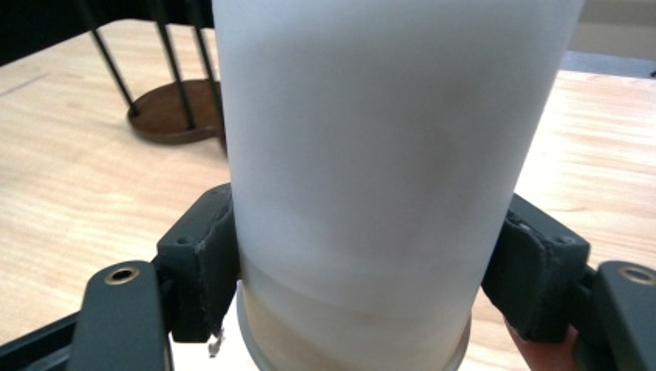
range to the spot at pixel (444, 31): 4.1 cm.
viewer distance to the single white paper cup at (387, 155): 4.9 cm.
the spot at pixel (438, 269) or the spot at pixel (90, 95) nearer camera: The spot at pixel (438, 269).
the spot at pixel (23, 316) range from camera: 18.6 cm.
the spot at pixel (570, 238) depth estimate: 6.8 cm.
